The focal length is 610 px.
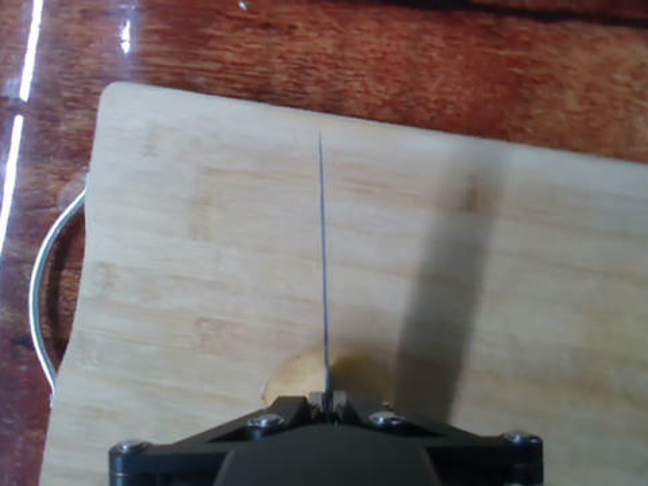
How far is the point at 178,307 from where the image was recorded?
33.0 centimetres

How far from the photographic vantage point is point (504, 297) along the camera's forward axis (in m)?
0.32

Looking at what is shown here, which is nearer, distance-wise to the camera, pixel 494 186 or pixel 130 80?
pixel 494 186

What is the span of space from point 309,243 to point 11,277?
175 mm

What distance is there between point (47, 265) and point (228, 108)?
13.8 centimetres

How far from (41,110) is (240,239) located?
140mm

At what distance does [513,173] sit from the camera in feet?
1.03

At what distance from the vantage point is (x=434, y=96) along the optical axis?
0.33 metres

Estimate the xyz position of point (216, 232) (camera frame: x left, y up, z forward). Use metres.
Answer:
(0.057, 0.005, 0.328)

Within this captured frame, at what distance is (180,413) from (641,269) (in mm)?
254

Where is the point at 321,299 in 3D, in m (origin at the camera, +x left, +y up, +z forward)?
(0.001, -0.030, 0.324)

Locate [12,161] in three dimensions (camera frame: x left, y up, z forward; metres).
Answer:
(0.178, 0.047, 0.354)

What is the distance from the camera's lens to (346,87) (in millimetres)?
338

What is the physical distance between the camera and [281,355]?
327 mm

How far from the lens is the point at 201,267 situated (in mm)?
329

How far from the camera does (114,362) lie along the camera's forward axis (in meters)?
0.33

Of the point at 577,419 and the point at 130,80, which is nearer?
the point at 577,419

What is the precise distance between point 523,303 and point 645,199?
8.1 centimetres

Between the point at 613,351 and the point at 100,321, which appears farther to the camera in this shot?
the point at 100,321

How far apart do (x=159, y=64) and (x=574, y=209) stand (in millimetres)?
239

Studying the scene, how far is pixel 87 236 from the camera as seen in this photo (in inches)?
13.13
